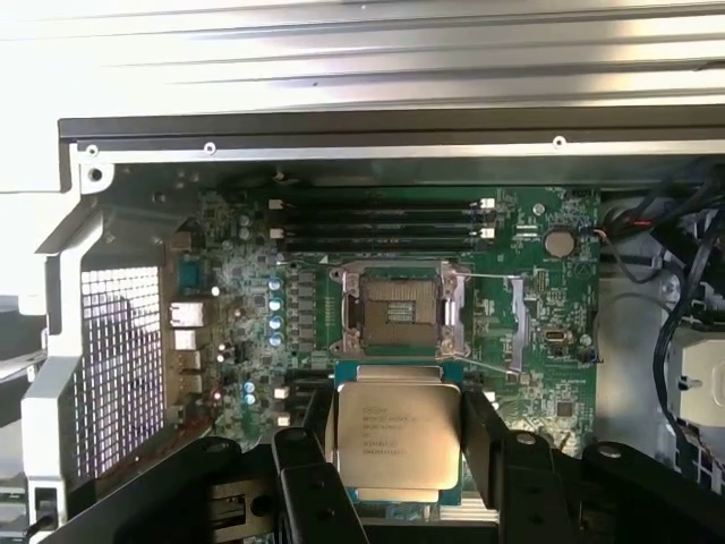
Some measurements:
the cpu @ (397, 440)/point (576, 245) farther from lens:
Point (576, 245)
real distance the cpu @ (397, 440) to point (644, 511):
3 inches
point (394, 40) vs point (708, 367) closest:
Point (394, 40)
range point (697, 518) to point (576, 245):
11 inches
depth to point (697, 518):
3 inches
